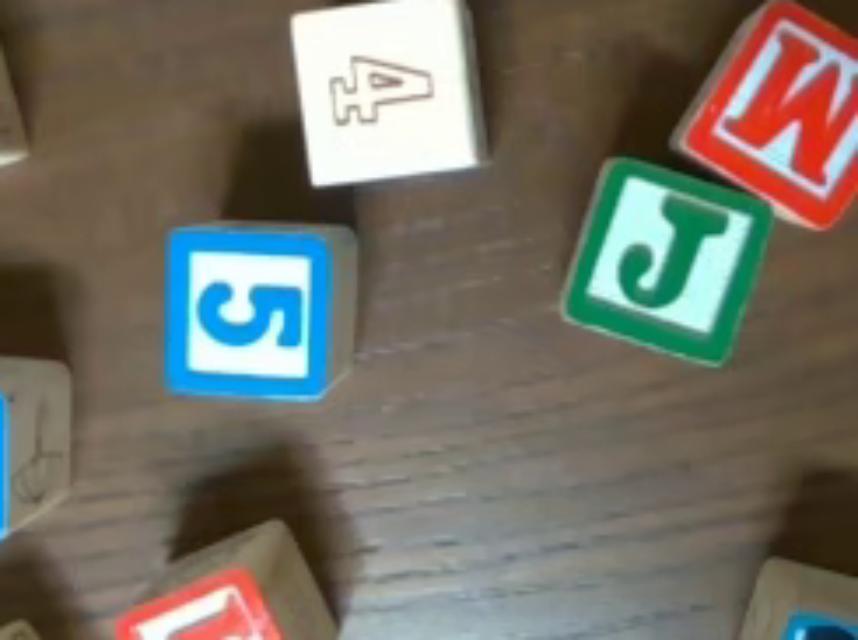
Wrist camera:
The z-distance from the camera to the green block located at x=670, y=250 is 197 mm.
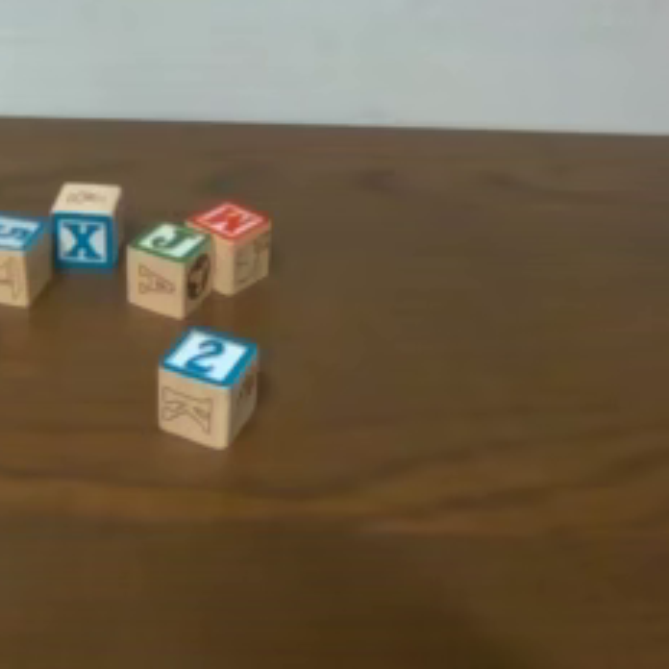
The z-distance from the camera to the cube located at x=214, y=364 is 346 mm.
